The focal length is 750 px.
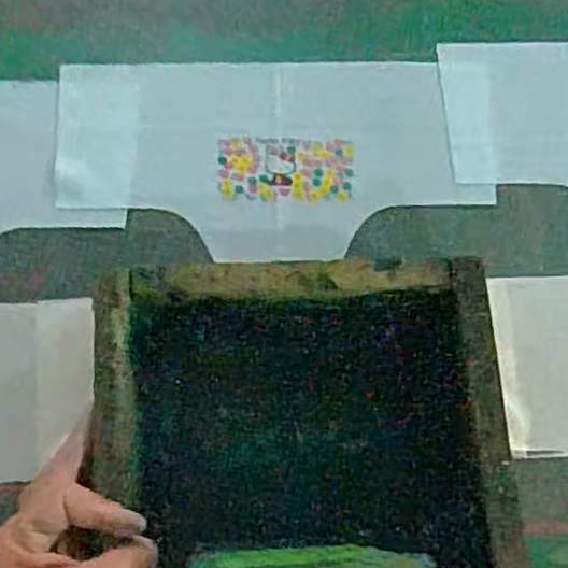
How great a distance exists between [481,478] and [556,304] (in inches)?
5.90

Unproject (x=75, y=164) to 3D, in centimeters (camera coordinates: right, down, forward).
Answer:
(-15.5, -8.9, 57.0)

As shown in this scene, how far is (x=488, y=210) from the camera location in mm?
561

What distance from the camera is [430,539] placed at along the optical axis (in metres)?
0.449

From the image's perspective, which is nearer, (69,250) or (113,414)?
(113,414)

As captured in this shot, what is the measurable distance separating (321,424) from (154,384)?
110 mm

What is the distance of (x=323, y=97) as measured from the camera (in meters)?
0.598

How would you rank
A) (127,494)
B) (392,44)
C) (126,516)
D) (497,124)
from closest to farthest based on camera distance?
1. (126,516)
2. (127,494)
3. (497,124)
4. (392,44)

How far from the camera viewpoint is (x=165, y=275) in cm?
48.9

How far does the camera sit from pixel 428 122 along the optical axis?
588 millimetres

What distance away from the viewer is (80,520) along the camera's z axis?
0.399 m

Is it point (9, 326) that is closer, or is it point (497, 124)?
point (9, 326)

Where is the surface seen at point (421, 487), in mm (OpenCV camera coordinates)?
(85, 126, 460)

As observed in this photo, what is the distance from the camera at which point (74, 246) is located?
546 mm

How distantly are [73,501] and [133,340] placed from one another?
113 millimetres

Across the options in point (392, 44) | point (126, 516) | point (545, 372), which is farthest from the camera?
point (392, 44)

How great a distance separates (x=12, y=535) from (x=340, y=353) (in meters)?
0.223

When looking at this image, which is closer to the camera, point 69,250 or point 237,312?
point 237,312

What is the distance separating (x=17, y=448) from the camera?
490 mm

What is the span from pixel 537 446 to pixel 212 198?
0.942 ft

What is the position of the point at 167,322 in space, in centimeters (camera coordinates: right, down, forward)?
(-7.5, 2.4, 48.0)

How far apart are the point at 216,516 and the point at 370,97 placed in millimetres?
340

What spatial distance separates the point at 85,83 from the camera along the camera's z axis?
60.3 cm
